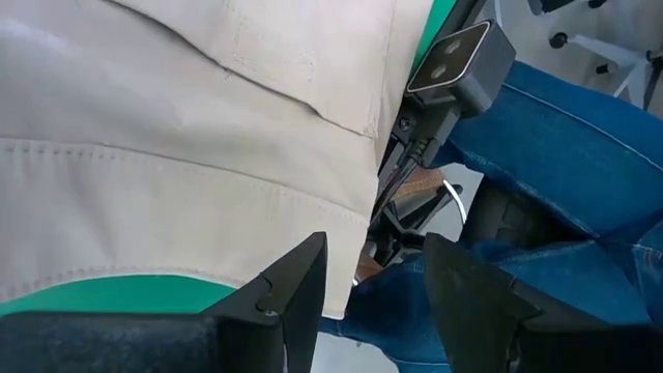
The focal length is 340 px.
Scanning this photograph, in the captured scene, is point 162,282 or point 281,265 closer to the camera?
point 281,265

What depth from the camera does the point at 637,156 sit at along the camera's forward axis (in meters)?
0.45

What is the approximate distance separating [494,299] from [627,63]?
2.11 m

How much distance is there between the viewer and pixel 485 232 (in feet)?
1.75

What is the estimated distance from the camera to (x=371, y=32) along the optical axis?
0.631 feet

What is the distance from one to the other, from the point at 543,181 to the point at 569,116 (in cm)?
9.3

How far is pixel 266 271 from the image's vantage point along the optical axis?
0.08 m

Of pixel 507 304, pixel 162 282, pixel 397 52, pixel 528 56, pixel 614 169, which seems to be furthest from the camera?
pixel 528 56

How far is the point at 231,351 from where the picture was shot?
0.125 feet

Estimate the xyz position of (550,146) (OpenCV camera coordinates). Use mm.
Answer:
(290, -58, 446)

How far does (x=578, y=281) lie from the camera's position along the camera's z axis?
456 mm

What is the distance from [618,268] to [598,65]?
1.60 meters

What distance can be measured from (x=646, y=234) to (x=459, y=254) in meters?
0.56

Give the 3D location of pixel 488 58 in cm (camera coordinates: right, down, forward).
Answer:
(7.9, -6.7, 17.1)

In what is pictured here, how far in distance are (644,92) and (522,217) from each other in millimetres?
1766

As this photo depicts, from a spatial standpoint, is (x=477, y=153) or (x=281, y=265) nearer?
(x=281, y=265)

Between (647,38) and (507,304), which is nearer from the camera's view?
(507,304)

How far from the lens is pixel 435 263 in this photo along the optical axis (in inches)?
3.60

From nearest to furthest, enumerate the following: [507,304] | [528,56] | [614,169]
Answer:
[507,304]
[614,169]
[528,56]

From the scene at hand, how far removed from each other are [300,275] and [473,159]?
45.9cm

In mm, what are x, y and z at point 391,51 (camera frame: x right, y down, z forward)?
(34, -83, 202)

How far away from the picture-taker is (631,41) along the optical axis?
66.53 inches

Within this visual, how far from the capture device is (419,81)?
0.20 metres
